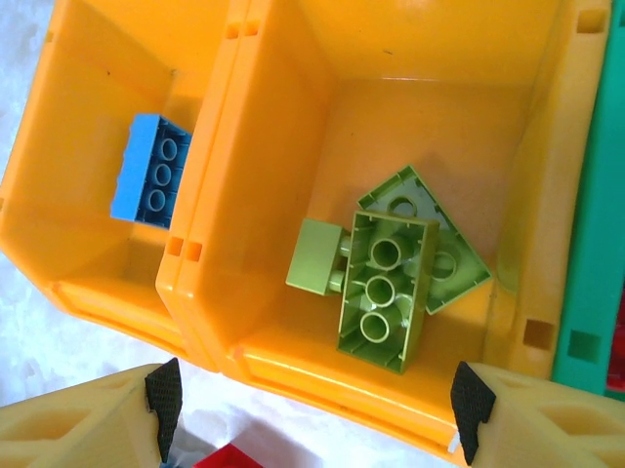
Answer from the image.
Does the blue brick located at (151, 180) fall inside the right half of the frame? no
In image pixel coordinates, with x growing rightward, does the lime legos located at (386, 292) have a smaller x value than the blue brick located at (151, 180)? no
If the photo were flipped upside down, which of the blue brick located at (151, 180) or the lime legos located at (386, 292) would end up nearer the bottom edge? the blue brick
